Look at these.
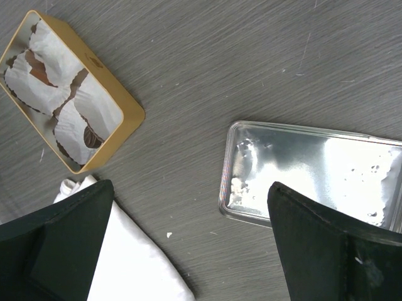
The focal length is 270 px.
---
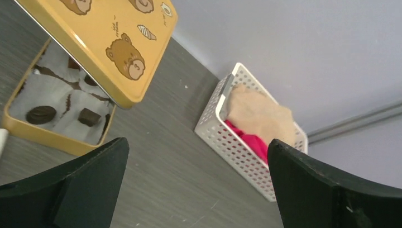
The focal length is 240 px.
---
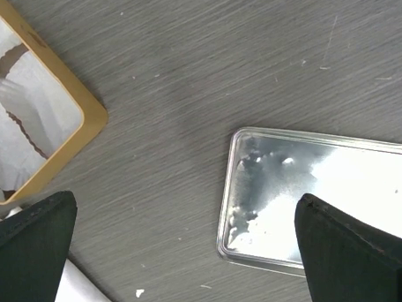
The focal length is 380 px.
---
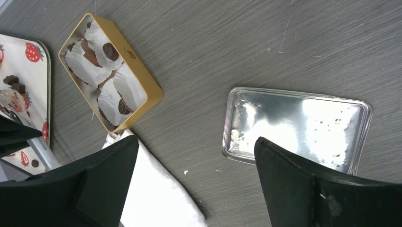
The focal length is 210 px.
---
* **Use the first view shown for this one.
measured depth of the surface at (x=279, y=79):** 12 inches
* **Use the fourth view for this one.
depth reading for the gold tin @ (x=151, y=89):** 14 inches
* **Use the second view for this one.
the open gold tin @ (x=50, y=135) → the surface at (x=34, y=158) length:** 2 inches
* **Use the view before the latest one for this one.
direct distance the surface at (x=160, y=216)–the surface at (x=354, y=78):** 8 inches
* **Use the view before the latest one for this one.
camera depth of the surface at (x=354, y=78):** 13 inches
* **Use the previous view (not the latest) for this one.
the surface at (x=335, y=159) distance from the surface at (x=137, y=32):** 8 inches
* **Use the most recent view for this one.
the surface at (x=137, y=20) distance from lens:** 15 inches
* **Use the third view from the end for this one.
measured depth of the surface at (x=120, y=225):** 14 inches
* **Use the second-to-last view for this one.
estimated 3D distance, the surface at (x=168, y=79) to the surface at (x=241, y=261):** 7 inches
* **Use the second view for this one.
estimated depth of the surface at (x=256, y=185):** 22 inches
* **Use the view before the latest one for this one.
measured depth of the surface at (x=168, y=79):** 13 inches
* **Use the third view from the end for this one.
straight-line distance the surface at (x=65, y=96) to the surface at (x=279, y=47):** 18 inches
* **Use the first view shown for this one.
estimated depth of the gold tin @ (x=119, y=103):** 12 inches
